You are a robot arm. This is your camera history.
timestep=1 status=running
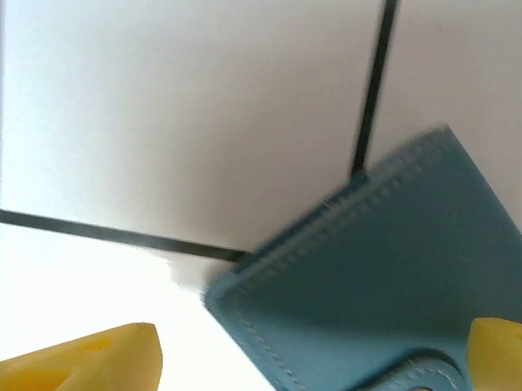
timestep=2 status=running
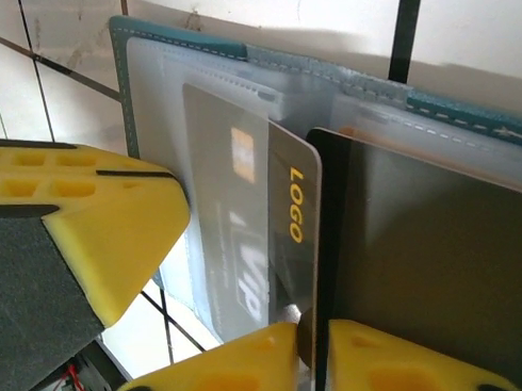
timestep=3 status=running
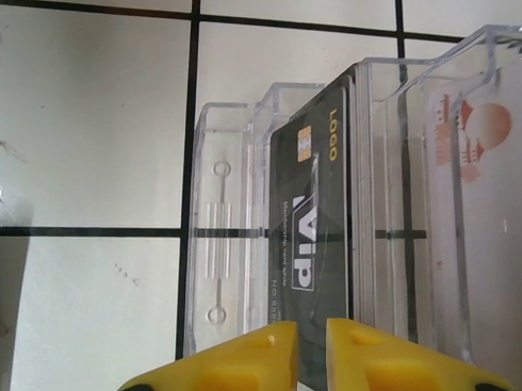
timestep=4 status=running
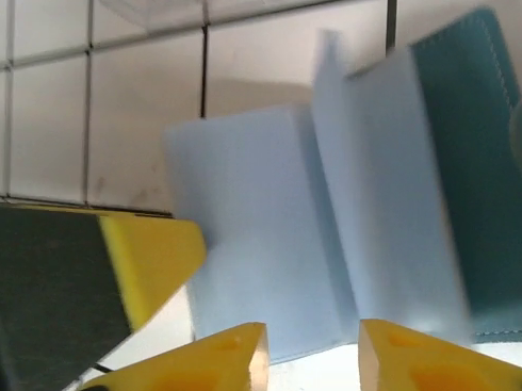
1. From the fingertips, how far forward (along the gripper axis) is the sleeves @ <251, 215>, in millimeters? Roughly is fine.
About 78 mm.
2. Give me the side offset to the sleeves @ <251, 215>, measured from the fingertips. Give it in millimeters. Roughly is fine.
23 mm to the left.
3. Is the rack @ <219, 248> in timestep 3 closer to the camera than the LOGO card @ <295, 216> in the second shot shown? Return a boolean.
False
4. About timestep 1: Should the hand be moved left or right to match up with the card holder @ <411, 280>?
Right.
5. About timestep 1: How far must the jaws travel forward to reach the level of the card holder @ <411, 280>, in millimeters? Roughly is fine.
About 19 mm.
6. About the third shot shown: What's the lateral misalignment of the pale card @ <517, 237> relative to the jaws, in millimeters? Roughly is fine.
50 mm to the right.
